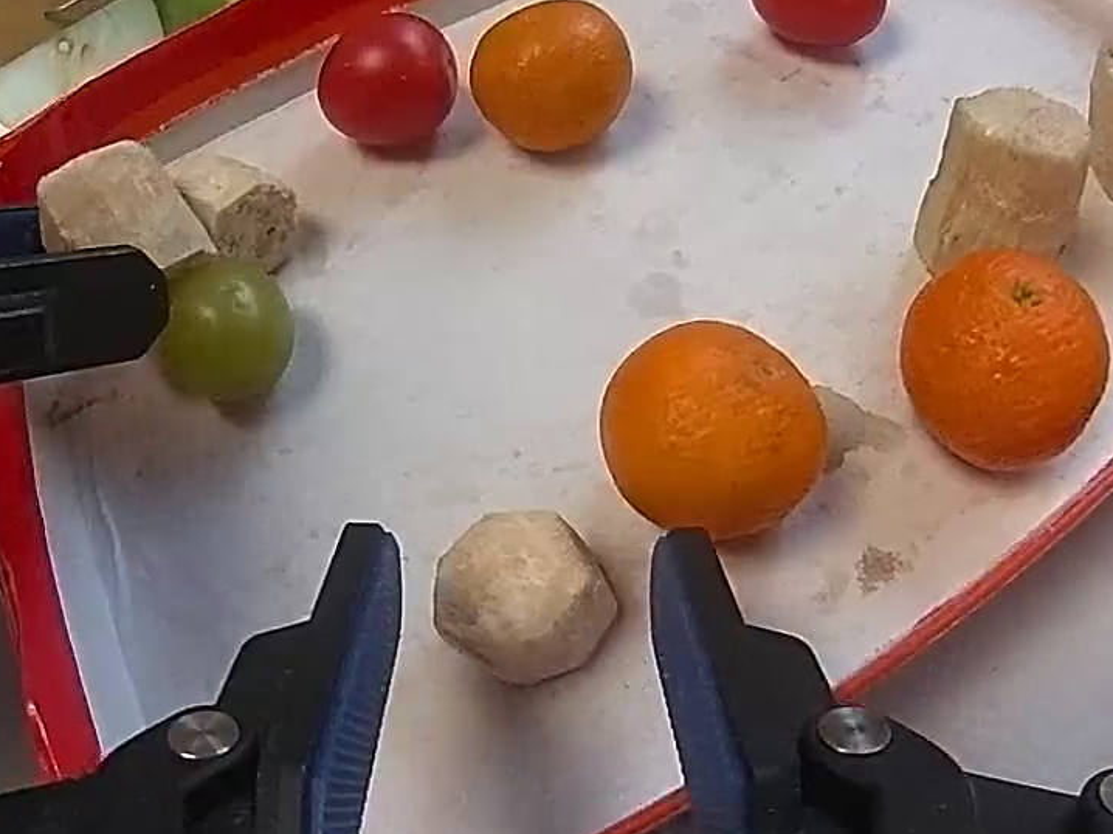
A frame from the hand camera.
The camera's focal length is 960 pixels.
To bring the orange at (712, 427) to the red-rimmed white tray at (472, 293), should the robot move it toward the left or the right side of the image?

Left

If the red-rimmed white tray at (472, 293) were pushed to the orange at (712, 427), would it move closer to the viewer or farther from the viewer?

Closer

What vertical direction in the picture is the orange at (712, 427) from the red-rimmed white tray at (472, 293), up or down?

Down

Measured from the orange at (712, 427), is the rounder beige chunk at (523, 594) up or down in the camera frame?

Down

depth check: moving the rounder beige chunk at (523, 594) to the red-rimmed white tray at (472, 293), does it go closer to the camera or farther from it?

Farther

